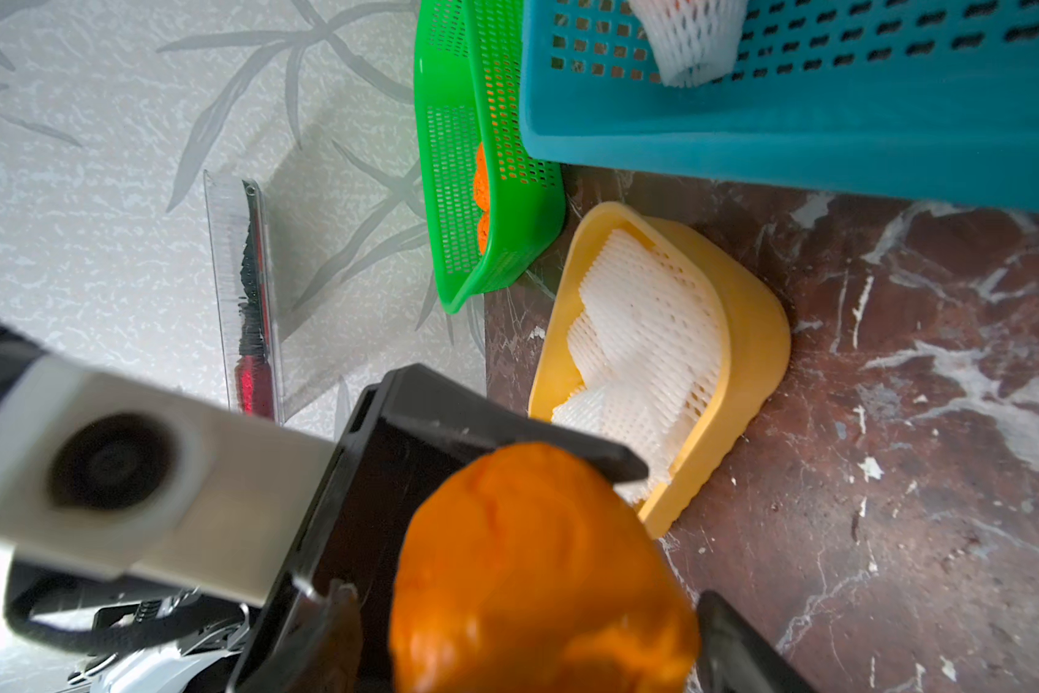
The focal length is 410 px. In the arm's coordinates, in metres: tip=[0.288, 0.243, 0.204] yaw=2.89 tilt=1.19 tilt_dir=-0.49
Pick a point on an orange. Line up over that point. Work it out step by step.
Orange: at (544, 629)
Going straight down, the gripper lands at: (970, 460)
Offset right in the image ≈ 0.020 m (measured parallel to the ground, though from here the point appears left of the landing spot)
Offset up in the image ≈ 0.014 m (measured parallel to the ground, though from here the point appears below the landing spot)
Image right, in the arm's axes = (cos(yaw), sin(yaw)) = (cos(2.89), sin(2.89)) = (-0.969, 0.249)
Image up, in the arm's axes = (-sin(yaw), cos(yaw)) = (-0.249, -0.969)
Move = offset right × image right + offset up × image up = 0.020 × (-0.969, 0.249) + 0.014 × (-0.249, -0.969) = (-0.023, -0.009) m
New position = tip + move = (0.288, 0.243) + (-0.023, -0.009) = (0.265, 0.234) m
Length of the move = √((-0.023)² + (-0.009)²) = 0.025 m
Lined up before the move (within 0.02 m)? 0.025 ≥ 0.02, so no
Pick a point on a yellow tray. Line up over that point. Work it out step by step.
Yellow tray: at (753, 323)
Going straight down, the gripper lands at: (970, 460)
Offset right in the image ≈ -0.071 m
Offset up in the image ≈ 0.045 m
Image right, in the arm's axes = (cos(yaw), sin(yaw)) = (cos(2.89), sin(2.89)) = (-0.969, 0.249)
Image up, in the arm's axes = (-sin(yaw), cos(yaw)) = (-0.249, -0.969)
Move = offset right × image right + offset up × image up = -0.071 × (-0.969, 0.249) + 0.045 × (-0.249, -0.969) = (0.058, -0.061) m
New position = tip + move = (0.288, 0.243) + (0.058, -0.061) = (0.346, 0.182) m
Length of the move = √(0.058² + (-0.061)²) = 0.084 m
Lined up before the move (within 0.02 m)? 0.084 ≥ 0.02, so no
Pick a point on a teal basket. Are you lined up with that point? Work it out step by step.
Teal basket: at (957, 100)
Going straight down, the gripper lands at: (970, 460)
Offset right in the image ≈ -0.028 m
Offset up in the image ≈ 0.129 m
Image right, in the arm's axes = (cos(yaw), sin(yaw)) = (cos(2.89), sin(2.89)) = (-0.969, 0.249)
Image up, in the arm's axes = (-sin(yaw), cos(yaw)) = (-0.249, -0.969)
Move = offset right × image right + offset up × image up = -0.028 × (-0.969, 0.249) + 0.129 × (-0.249, -0.969) = (-0.005, -0.132) m
New position = tip + move = (0.288, 0.243) + (-0.005, -0.132) = (0.283, 0.111) m
Length of the move = √((-0.005)² + (-0.132)²) = 0.132 m
Lined up (within 0.02 m)? 0.132 ≥ 0.02, so no
